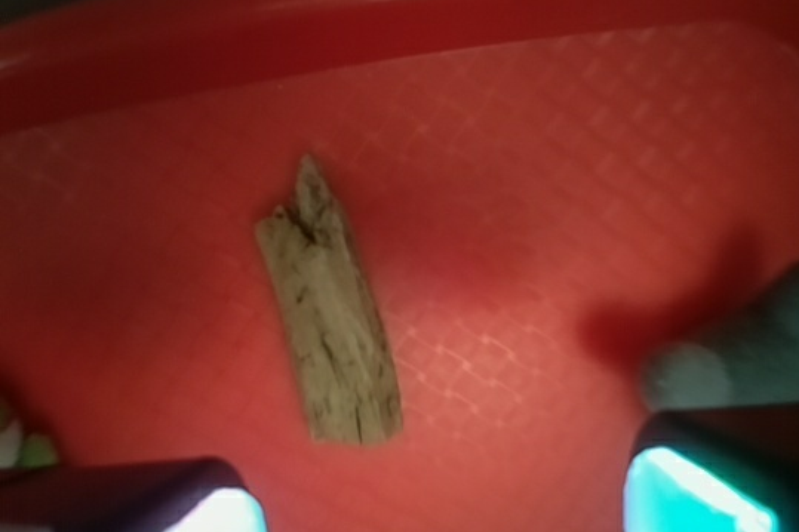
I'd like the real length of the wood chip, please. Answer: 0.06 m.
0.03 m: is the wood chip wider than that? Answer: No.
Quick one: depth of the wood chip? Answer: 0.10 m.
